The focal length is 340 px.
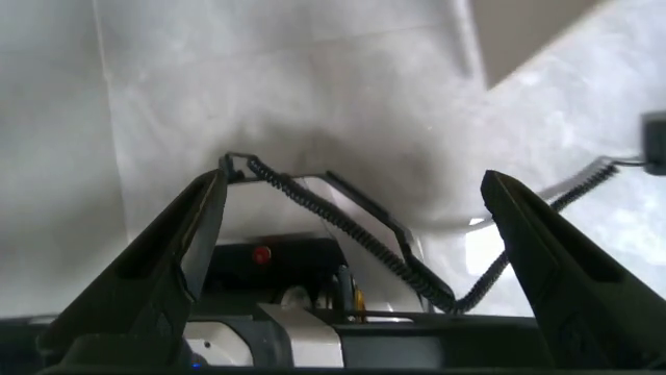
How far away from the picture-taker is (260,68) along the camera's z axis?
0.744m

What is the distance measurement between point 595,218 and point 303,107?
61.2 cm

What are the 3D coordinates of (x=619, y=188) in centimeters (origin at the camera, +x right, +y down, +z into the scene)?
(52.6, 0.2, 61.6)

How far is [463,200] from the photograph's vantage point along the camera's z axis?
2.265 ft

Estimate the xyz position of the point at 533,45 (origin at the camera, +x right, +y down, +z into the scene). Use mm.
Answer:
(199, -140, 334)

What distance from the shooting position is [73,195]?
0.763m

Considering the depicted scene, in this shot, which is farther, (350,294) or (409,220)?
(409,220)

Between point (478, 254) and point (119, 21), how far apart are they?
0.973 meters

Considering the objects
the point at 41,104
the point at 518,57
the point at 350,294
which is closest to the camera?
the point at 518,57

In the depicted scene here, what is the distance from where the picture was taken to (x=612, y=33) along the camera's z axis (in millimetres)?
591

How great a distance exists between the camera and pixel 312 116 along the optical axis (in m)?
0.735

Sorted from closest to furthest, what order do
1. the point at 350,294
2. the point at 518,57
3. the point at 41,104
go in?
1. the point at 518,57
2. the point at 350,294
3. the point at 41,104

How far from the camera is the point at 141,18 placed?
78.8cm

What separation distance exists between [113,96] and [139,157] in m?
0.162

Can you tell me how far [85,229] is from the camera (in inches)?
31.28

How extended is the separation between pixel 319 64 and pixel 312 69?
0.062ft

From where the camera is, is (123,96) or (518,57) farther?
(123,96)

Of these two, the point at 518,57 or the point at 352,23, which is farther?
the point at 352,23

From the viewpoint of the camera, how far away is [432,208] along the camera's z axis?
70.8 centimetres

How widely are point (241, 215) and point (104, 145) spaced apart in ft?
1.253

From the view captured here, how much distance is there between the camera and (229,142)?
30.96 inches

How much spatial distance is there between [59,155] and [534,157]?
0.984m

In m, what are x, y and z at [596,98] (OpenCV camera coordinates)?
(0.479, -0.160, 0.609)
